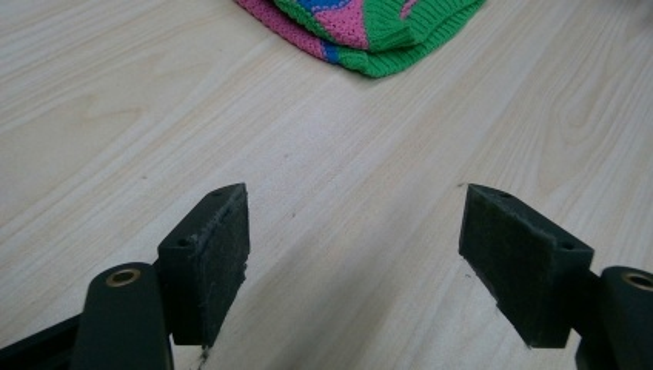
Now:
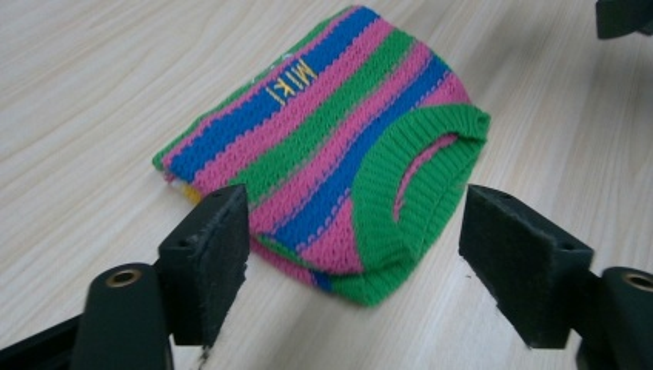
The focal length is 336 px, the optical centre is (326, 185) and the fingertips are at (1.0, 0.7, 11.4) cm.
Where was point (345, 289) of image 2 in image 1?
[350, 59]
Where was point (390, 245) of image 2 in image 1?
[393, 29]
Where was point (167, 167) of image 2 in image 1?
out of view
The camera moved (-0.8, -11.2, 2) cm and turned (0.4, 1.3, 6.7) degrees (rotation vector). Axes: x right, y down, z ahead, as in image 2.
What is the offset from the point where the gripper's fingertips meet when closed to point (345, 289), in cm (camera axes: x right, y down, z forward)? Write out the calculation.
Match in image 1: (350, 59)
Lens distortion: small
Corrected for the turn = (350, 59) rotated by (-0.4, -1.3, -6.7) degrees = (328, 60)
Disparity in y = 60 − 289 = -229 px
Pixels from centre = 60 − 185 = -125 px
Depth = (focal length × move down − pixels from centre × move ahead) / disparity = (336 × (-11.2) − (-125) × 2) / (-229) = (-3763.2 − (-250)) / (-229) = -3513.2 / (-229) = 15.3 cm
Right of the camera = (x − centre x) × depth / focal length = (345 − 326) × 15.3 / 336 = 0.9 cm
Down from the camera = (y − centre y) × depth / focal length = (289 − 185) × 15.3 / 336 = 4.7 cm
Offset = (right, down, depth) − fingertips = (0.9, 4.7, 15.3) − (1.0, 0.7, 11.4) = (-0.1, 4.0, 3.9) cm
Between the fingers? no
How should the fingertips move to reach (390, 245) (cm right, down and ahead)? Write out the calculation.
Match in image 1: (393, 29)
Lens distortion: small
Corrected for the turn = (393, 29) rotated by (-0.4, -1.3, -6.7) degrees = (367, 26)
Disparity in y = 26 − 245 = -219 px
Pixels from centre = 26 − 185 = -159 px
Depth = (focal length × move down − pixels from centre × move ahead) / disparity = (336 × (-11.2) − (-159) × 2) / (-219) = (-3763.2 − (-318)) / (-219) = -3445.2 / (-219) = 15.7 cm
Right of the camera = (x − centre x) × depth / focal length = (390 − 326) × 15.7 / 336 = 3.0 cm
Down from the camera = (y − centre y) × depth / focal length = (245 − 185) × 15.7 / 336 = 2.8 cm
Offset = (right, down, depth) − fingertips = (3.0, 2.8, 15.7) − (1.0, 0.7, 11.4) = (2.0, 2.1, 4.3) cm
Between the fingers? no
